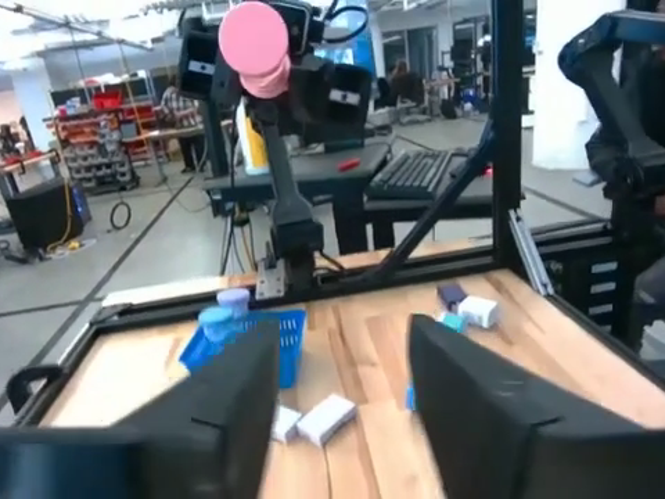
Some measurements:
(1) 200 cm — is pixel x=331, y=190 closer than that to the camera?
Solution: Yes
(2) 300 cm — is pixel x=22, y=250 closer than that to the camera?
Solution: No
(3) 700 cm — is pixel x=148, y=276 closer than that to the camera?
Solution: Yes
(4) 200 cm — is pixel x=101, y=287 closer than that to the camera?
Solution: No
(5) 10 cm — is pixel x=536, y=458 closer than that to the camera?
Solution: Yes
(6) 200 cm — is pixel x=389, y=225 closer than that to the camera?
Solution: Yes
